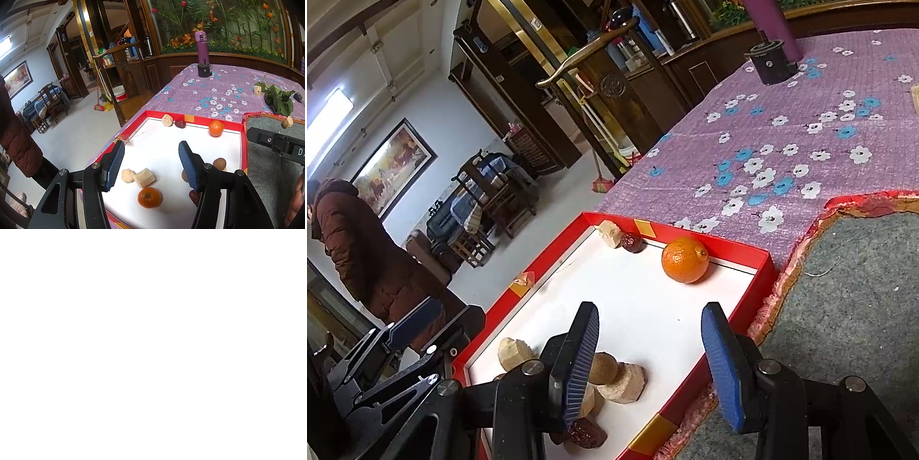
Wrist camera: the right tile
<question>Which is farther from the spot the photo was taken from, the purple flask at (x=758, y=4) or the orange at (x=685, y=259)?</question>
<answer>purple flask</answer>
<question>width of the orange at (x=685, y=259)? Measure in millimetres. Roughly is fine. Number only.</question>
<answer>36</answer>
